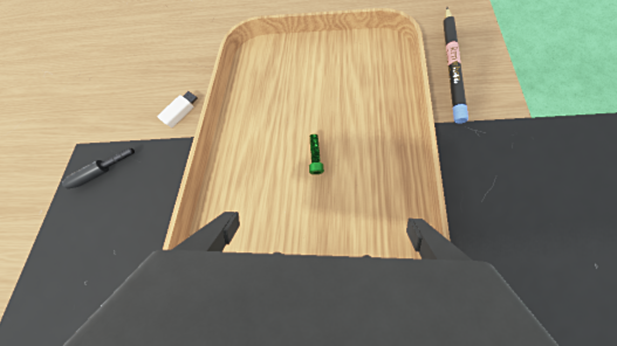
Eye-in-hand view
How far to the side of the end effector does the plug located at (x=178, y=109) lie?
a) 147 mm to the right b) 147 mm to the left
b
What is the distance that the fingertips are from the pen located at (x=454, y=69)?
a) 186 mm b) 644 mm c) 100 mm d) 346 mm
a
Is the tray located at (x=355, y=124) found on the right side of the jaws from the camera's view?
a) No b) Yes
b
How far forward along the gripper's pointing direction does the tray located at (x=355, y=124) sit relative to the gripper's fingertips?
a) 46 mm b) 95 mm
b
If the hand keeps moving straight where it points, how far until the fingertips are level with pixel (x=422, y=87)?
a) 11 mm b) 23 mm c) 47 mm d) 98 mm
d
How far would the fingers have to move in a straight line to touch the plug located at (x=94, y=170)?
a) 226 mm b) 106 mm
a
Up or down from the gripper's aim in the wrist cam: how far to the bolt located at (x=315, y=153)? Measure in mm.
19 mm up
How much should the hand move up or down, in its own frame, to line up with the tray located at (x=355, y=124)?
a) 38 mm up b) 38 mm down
a
